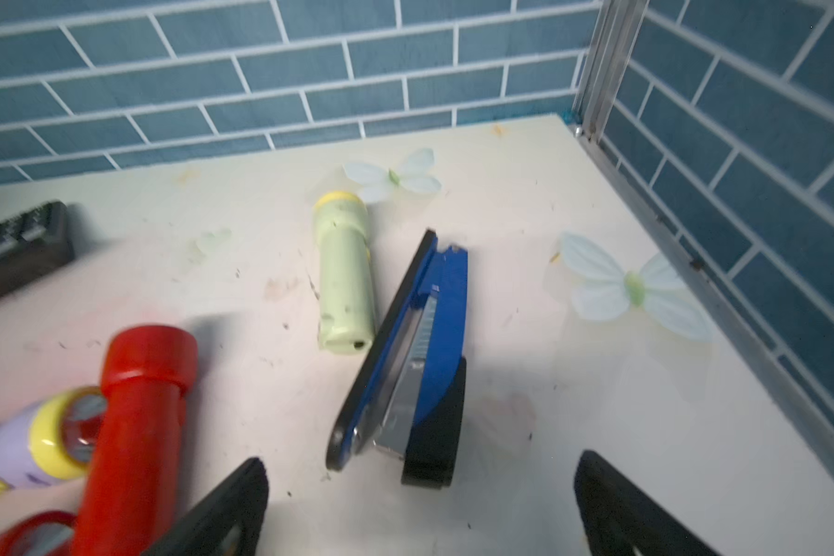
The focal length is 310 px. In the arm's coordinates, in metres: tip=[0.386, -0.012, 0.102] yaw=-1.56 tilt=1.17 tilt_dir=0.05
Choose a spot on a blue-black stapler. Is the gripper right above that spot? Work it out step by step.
Blue-black stapler: pixel (411, 360)
Spot straight below the gripper: (427, 511)
Error right in the image ≈ -0.006 m
Error up in the image ≈ 0.062 m
Image right, in the arm's axes = (cos(yaw), sin(yaw)) = (cos(-1.56), sin(-1.56)) = (0.011, -1.000)
Image up, in the arm's axes = (-sin(yaw), cos(yaw)) = (1.000, 0.011)
Move = error right × image right + error up × image up = -0.006 × (0.011, -1.000) + 0.062 × (1.000, 0.011) = (0.062, 0.007) m
New position = tip + move = (0.386, -0.012) + (0.062, 0.007) = (0.448, -0.005) m
Distance to move = √(0.062² + 0.007²) = 0.062 m
Lined up (within 0.02 m)? 0.062 ≥ 0.02, so no
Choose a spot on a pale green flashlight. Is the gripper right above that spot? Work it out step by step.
Pale green flashlight: pixel (346, 274)
Spot straight below the gripper: (427, 511)
Error right in the image ≈ -0.052 m
Error up in the image ≈ 0.122 m
Image right, in the arm's axes = (cos(yaw), sin(yaw)) = (cos(-1.56), sin(-1.56)) = (0.011, -1.000)
Image up, in the arm's axes = (-sin(yaw), cos(yaw)) = (1.000, 0.011)
Move = error right × image right + error up × image up = -0.052 × (0.011, -1.000) + 0.122 × (1.000, 0.011) = (0.121, 0.053) m
New position = tip + move = (0.386, -0.012) + (0.121, 0.053) = (0.507, 0.041) m
Distance to move = √(0.121² + 0.053²) = 0.132 m
Lined up (within 0.02 m)? 0.132 ≥ 0.02, so no
